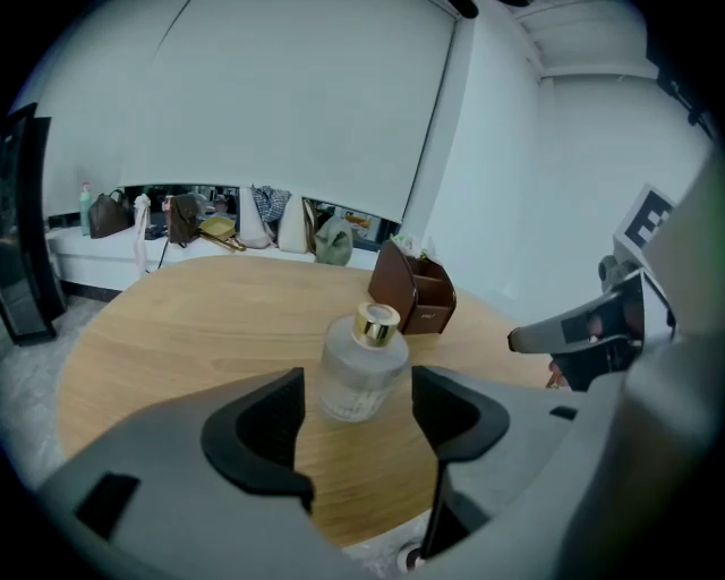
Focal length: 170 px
pixel column 370, row 162 depth from viewpoint: 816 millimeters.
the small container at column 364, row 368 depth from viewpoint: 103 millimeters.
pixel column 477, row 145 farther than pixel column 264, row 284 by: 448 millimeters.
pixel column 290, row 317 / the small container at column 364, row 368 distance: 174 millimeters.
